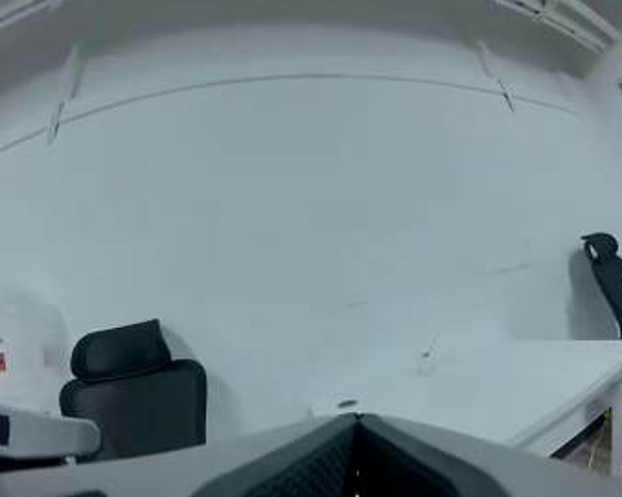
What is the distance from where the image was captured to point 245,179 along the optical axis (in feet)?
3.705

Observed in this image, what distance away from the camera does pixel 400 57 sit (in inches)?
56.12

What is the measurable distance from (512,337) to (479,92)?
1.450 metres

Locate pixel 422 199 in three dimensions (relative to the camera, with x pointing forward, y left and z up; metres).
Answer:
(1.161, -0.484, 0.225)

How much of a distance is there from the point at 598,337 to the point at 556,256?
0.592 m

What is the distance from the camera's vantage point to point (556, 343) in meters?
0.709

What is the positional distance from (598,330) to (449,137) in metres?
1.436

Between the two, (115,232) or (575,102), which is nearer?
(115,232)

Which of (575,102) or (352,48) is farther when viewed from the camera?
(575,102)

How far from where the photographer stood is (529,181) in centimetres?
125.9

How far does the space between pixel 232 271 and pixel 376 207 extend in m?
0.621

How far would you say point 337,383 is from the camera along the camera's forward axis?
36.53 inches

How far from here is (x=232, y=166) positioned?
114.1 cm

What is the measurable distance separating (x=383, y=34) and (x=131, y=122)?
4.824 feet

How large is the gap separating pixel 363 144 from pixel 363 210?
0.329 m

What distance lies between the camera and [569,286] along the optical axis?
1.100m

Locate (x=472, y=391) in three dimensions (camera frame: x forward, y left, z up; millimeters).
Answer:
(605, -425, -384)

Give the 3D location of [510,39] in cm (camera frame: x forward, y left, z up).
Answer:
(170.1, -155.9, 184.2)

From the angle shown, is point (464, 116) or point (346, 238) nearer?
point (346, 238)

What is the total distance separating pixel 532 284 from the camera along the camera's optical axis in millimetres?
1086

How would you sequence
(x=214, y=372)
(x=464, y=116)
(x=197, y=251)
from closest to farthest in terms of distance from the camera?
(x=214, y=372) < (x=197, y=251) < (x=464, y=116)

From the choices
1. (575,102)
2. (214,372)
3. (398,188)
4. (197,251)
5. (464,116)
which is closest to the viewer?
(214,372)

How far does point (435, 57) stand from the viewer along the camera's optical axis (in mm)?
1472
